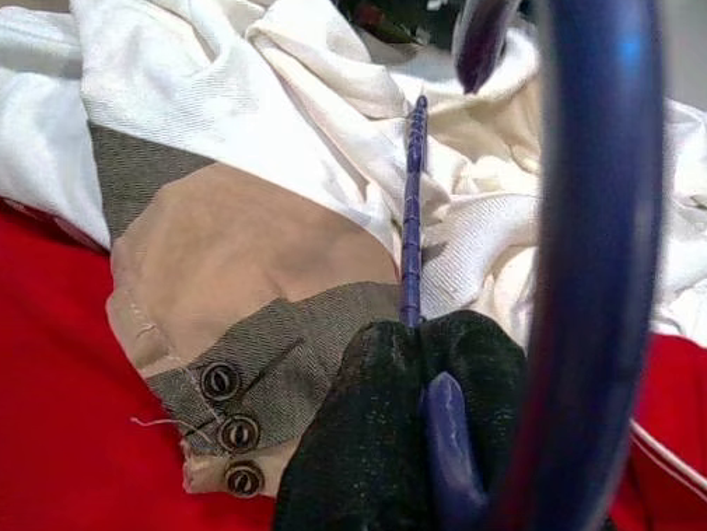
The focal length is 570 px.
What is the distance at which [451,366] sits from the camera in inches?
2.94

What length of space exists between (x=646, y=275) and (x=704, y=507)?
14.8 cm

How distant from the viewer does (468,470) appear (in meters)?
0.059

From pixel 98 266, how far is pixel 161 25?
8.2 centimetres

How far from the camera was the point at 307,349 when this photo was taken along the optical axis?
0.150 m

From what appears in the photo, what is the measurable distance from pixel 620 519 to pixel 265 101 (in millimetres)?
175

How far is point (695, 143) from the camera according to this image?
1.453 feet

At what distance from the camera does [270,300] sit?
0.504ft

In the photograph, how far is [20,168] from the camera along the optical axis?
0.600 feet

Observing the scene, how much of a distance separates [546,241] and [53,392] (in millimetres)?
152

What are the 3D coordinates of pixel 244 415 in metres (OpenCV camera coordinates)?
(-0.027, 0.038, 0.141)

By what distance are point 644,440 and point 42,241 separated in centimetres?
20.9

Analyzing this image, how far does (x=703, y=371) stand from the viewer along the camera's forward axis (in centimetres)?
20.0

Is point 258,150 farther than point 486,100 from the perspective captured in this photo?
No

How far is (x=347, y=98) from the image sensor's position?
21.7 centimetres

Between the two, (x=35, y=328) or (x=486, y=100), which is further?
(x=486, y=100)

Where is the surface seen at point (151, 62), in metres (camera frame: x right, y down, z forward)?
(-0.060, -0.061, 0.172)

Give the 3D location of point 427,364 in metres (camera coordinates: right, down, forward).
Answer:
(0.011, 0.014, 0.080)

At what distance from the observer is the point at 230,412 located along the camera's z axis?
0.141 metres

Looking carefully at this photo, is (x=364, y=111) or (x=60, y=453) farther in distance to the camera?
(x=364, y=111)

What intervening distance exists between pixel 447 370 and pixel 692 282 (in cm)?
34.5
